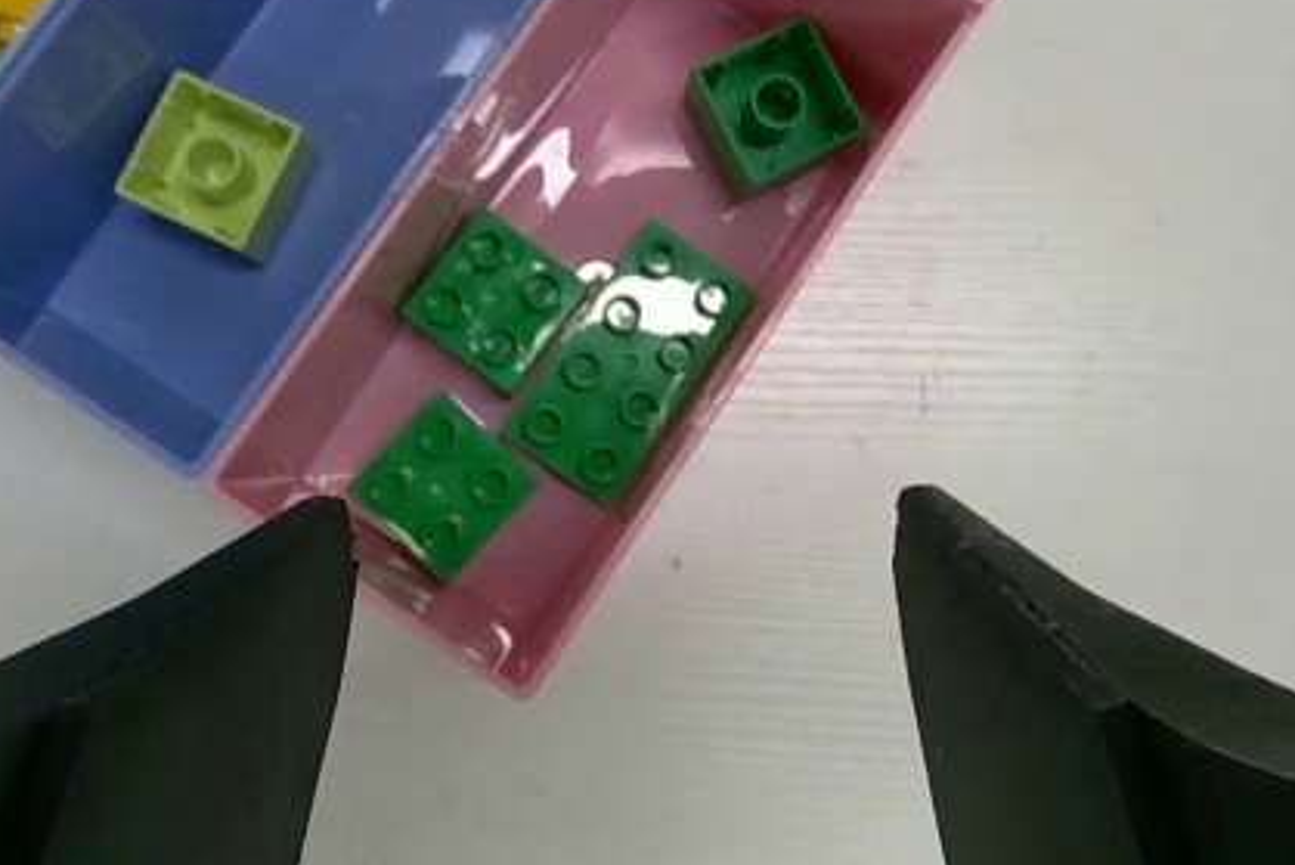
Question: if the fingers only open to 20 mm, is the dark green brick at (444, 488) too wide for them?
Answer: yes

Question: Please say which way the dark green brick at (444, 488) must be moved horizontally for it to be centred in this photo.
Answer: right

